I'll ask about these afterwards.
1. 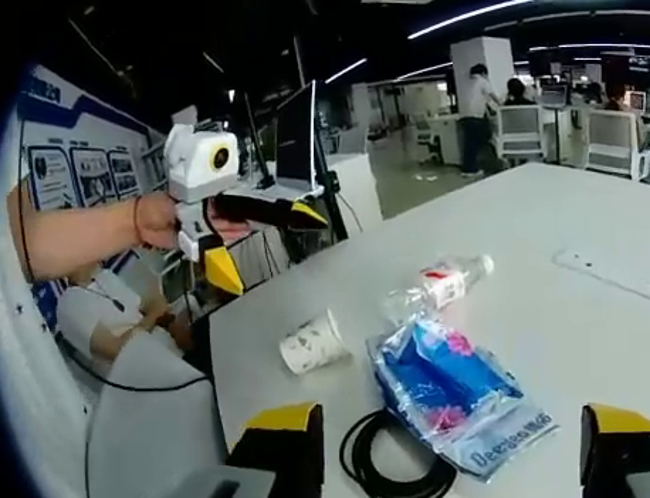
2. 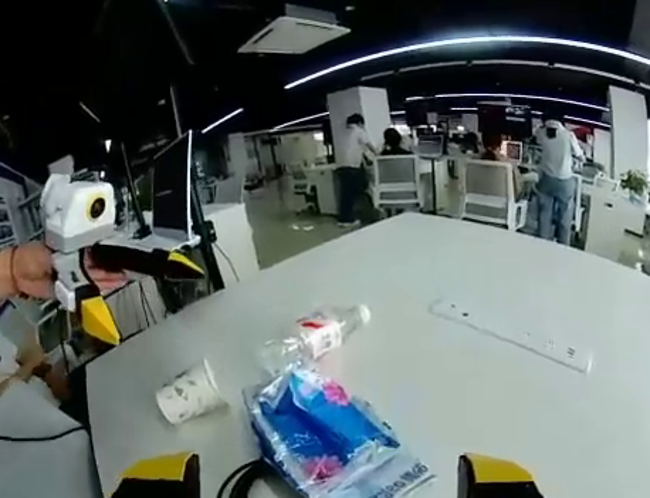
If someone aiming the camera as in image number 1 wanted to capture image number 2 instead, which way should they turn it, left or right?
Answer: Right.
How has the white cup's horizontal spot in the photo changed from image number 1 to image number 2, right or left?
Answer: Left.
